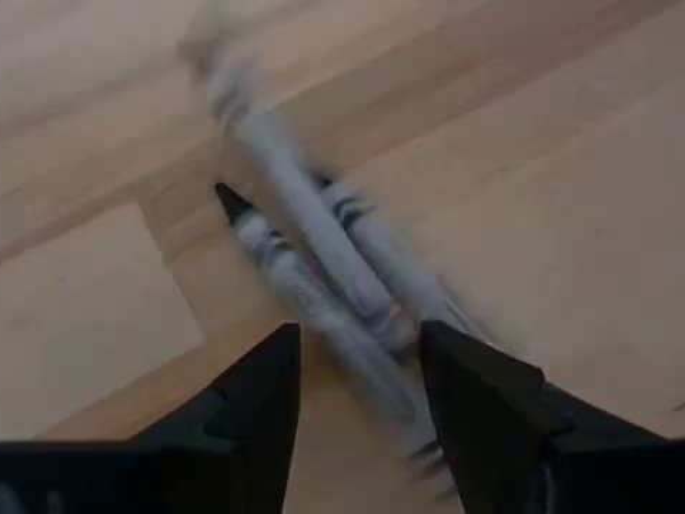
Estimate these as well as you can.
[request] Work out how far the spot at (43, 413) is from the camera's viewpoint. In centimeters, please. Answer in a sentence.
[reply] The camera sees the spot at (43, 413) at a depth of 10.7 cm.
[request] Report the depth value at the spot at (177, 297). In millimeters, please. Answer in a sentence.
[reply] Measured from the camera, the spot at (177, 297) is 113 mm away.
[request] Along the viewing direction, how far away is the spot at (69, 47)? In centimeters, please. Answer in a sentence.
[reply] The spot at (69, 47) is at a depth of 12.1 cm.
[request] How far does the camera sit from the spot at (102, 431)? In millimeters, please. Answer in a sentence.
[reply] From the viewpoint of this photo, the spot at (102, 431) is 107 mm away.
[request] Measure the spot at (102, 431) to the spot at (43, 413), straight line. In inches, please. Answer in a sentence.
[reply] Going straight from the spot at (102, 431) to the spot at (43, 413) covers 0.6 in.
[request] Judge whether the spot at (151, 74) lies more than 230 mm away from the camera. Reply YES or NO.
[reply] NO
